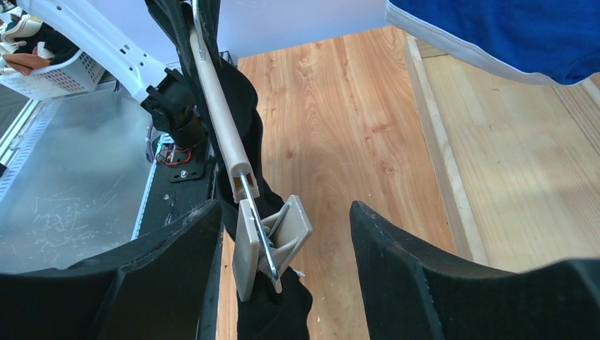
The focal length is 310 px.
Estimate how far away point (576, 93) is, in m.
0.464
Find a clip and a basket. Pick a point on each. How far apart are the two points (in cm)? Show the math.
Clip: pixel (286, 226), depth ≈ 14.2 cm
Basket: pixel (71, 77), depth ≈ 75.3 cm
Difference across the image ≈ 61.4 cm
Depth difference = 75.3 − 14.2 = 61.1 cm
Straight-line distance = √(difference across the image² + depth difference²) = √(61.4² + 61.1²) = 86.6 cm
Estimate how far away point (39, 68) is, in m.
0.715
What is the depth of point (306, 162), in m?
0.535
